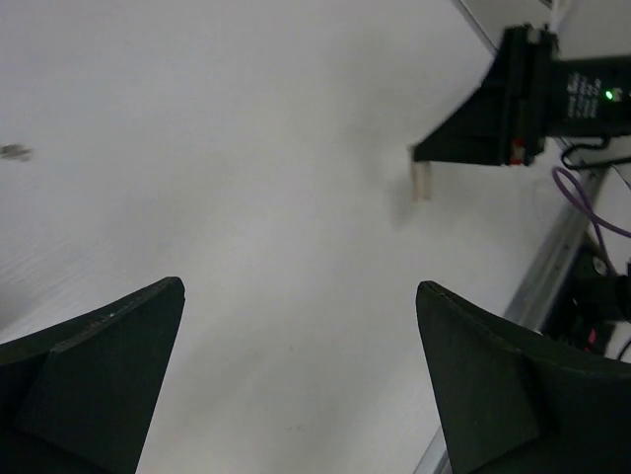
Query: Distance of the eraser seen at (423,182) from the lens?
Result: 0.366 meters
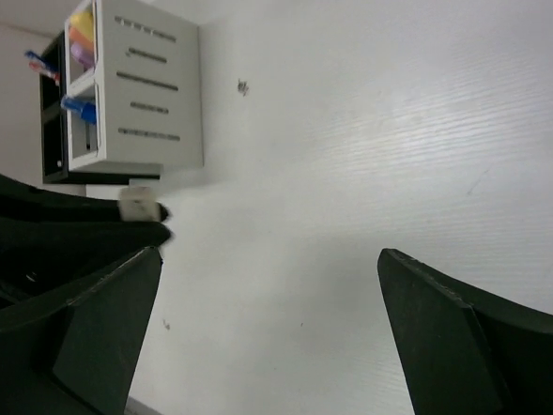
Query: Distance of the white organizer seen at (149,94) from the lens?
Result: 0.421 meters
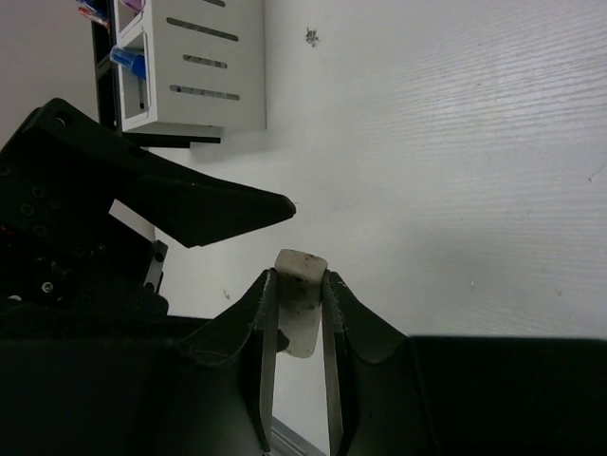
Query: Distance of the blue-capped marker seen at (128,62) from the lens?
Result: 0.394 meters
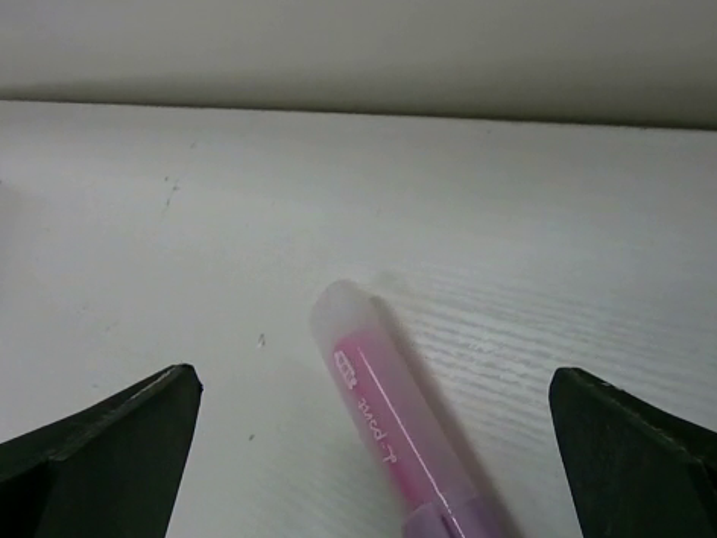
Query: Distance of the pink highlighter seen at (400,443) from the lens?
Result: 0.153 meters
